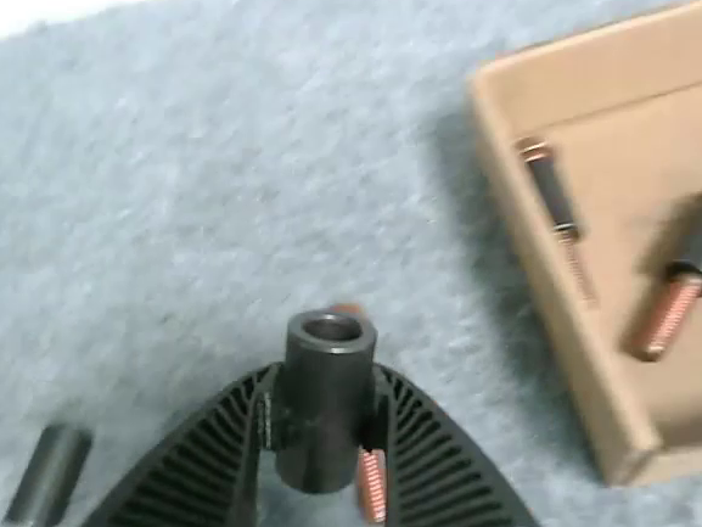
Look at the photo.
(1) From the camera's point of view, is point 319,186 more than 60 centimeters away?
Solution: No
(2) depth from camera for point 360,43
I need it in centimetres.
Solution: 30.3 centimeters
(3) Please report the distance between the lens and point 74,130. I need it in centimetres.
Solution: 32.1 centimeters
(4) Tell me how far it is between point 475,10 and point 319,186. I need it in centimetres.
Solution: 13.5 centimeters
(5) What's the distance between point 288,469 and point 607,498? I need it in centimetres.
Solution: 9.4 centimeters
